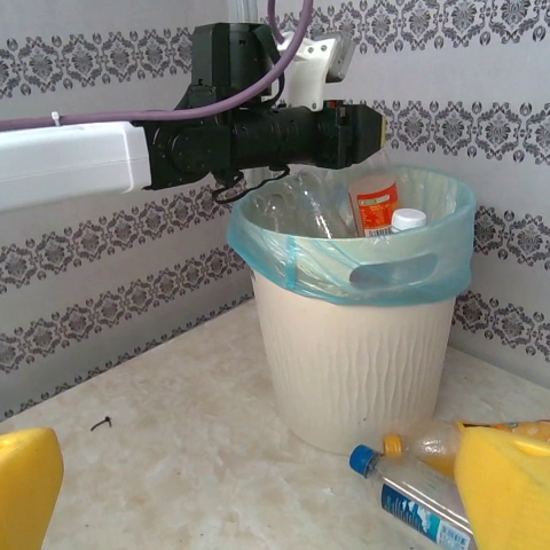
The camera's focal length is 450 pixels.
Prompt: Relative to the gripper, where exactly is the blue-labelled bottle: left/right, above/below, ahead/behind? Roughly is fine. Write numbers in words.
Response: fifteen centimetres right; thirty-two centimetres down; twenty-four centimetres forward

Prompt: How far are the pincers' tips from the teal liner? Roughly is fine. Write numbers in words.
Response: thirty-four centimetres

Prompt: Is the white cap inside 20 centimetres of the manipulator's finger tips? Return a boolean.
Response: false

